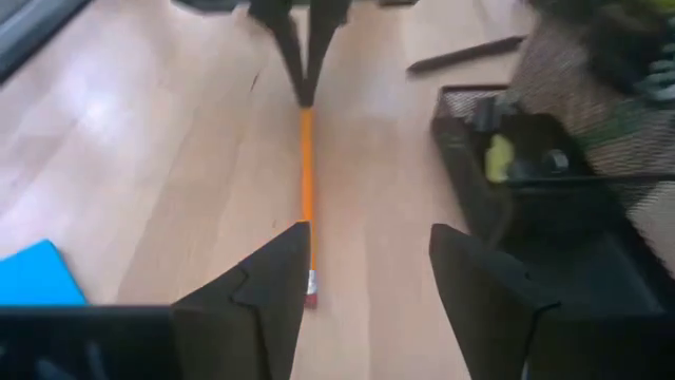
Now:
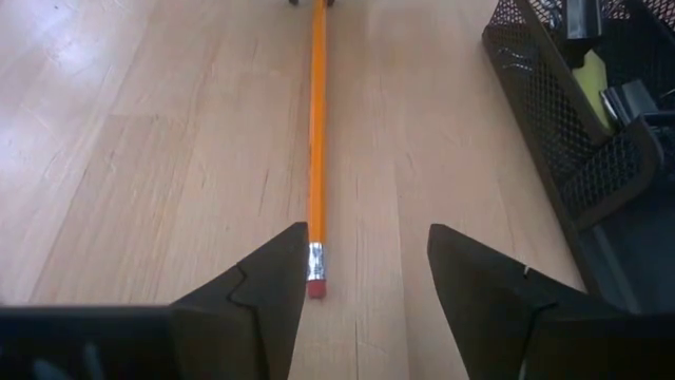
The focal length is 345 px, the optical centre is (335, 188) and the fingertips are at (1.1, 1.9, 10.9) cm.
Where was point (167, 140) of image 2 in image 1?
[206, 203]
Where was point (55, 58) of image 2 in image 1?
[124, 146]
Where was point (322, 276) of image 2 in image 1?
[315, 291]
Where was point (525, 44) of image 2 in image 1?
[460, 130]
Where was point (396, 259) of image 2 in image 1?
[365, 284]
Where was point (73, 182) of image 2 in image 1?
[138, 233]
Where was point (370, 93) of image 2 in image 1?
[346, 167]
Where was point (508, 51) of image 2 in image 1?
[448, 134]
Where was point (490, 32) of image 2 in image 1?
[436, 121]
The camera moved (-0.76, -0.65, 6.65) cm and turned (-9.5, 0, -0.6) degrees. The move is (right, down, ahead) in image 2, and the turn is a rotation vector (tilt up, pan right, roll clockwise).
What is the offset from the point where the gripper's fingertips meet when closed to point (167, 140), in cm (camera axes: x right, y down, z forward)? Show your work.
Same point in image 1: (206, 203)
Lens distortion: small
Corrected for the turn = (206, 203) rotated by (9.5, 0, 0.6) degrees = (205, 144)
Parallax in x = 205 − 167 = 38 px
Pixels from centre = 205 − 335 = -130 px
Depth = (focal length × move right − pixels from centre × move ahead) / parallax = (345 × (-0.76) − (-130) × 6.65) / 38 = (-262.2 − (-864.5)) / 38 = 602.3 / 38 = 15.8 cm
Right of the camera = (x − centre x) × depth / focal length = (167 − 335) × 15.8 / 345 = -7.7 cm
Down from the camera = (y − centre y) × depth / focal length = (140 − 188) × 15.8 / 345 = -2.2 cm
Offset = (right, down, depth) − fingertips = (-7.7, -2.2, 15.8) − (1.1, 1.9, 10.9) = (-8.8, -4.1, 4.9) cm
Between the fingers? no
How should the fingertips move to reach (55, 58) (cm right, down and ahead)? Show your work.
Same point in image 1: (124, 146)
Lens distortion: small
Corrected for the turn = (124, 146) rotated by (9.5, 0, 0.6) degrees = (117, 84)
Parallax in x = 117 − 55 = 62 px
Pixels from centre = 117 − 335 = -218 px
Depth = (focal length × move right − pixels from centre × move ahead) / parallax = (345 × (-0.76) − (-218) × 6.65) / 62 = (-262.2 − (-1449.7)) / 62 = 1187.5 / 62 = 19.2 cm
Right of the camera ≈ -15.8 cm
Down from the camera ≈ -7.3 cm
Offset = (right, down, depth) − fingertips = (-15.8, -7.3, 19.2) − (1.1, 1.9, 10.9) = (-16.9, -9.2, 8.3) cm
Between the fingers? no
